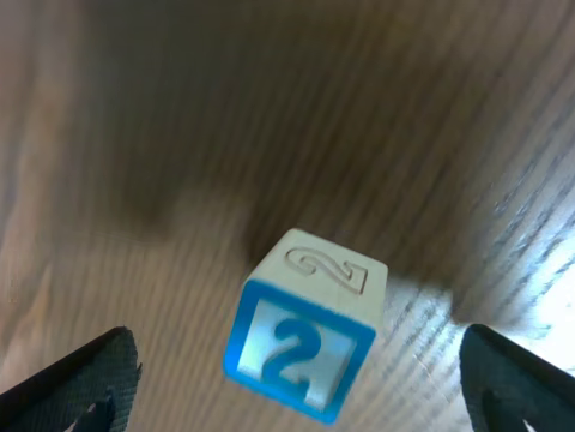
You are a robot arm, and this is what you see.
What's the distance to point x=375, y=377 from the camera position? Approximately 115 mm.
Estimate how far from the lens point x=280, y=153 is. Approximately 103 mm.
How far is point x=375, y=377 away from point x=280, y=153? I'd say 72 mm.
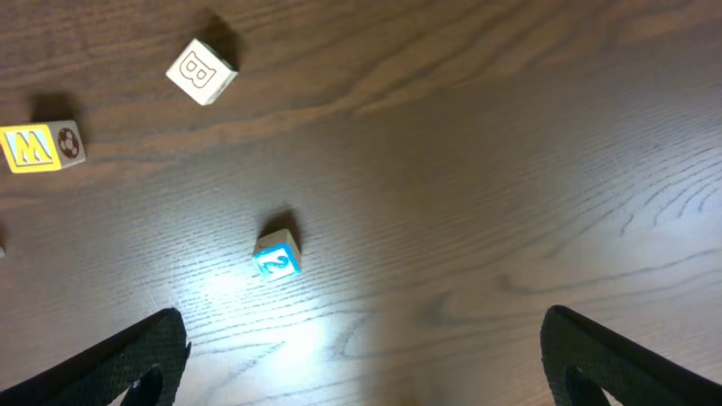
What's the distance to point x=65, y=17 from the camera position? Approximately 241 mm.
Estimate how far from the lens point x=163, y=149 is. Approximately 274 mm.
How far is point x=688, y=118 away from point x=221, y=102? I'd say 406 mm.
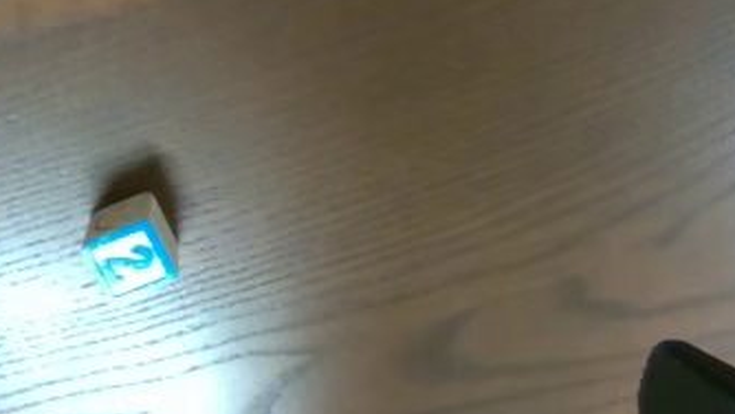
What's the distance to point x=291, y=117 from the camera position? Approximately 302 mm.
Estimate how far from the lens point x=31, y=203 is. Approximately 287 mm.
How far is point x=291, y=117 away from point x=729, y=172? I'd say 218 mm.
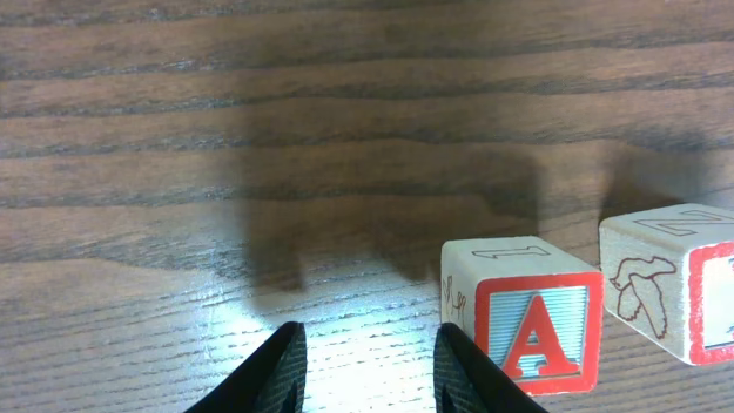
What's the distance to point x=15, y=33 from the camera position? Approximately 94 mm.
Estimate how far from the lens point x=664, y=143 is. Approximately 110 mm.
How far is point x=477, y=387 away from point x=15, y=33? I'd say 132 mm.
